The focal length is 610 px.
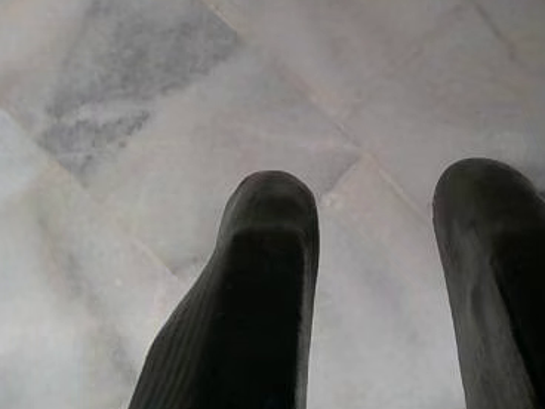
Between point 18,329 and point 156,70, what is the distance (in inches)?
13.42

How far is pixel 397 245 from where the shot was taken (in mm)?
631

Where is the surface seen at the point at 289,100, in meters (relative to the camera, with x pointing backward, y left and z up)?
(-0.645, -0.019, 0.112)

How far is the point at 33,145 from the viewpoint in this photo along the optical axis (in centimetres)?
71.7

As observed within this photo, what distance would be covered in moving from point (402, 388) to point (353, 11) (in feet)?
1.324

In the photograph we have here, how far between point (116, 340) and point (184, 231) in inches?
5.85

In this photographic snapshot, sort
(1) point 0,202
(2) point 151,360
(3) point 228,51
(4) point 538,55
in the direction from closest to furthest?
(2) point 151,360, (4) point 538,55, (3) point 228,51, (1) point 0,202

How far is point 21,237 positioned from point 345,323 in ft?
1.262

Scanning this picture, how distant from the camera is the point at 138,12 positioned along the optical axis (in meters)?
0.676

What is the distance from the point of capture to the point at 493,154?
0.601 metres

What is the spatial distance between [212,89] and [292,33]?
4.18 inches

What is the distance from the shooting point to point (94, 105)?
2.282 ft

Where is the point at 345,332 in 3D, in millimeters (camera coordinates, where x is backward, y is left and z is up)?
(-651, -79, -137)

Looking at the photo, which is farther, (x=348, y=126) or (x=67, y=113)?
(x=67, y=113)

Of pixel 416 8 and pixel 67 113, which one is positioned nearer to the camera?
pixel 416 8

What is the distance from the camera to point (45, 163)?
2.346 ft

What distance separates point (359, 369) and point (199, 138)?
0.994 feet

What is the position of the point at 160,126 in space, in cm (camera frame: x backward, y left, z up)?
(-67.9, 12.2, 8.6)

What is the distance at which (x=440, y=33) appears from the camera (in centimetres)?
60.4

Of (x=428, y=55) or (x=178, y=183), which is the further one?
(x=178, y=183)

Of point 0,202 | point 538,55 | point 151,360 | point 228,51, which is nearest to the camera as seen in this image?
point 151,360

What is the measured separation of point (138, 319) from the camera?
2.311 ft

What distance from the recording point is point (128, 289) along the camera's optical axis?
70.4cm
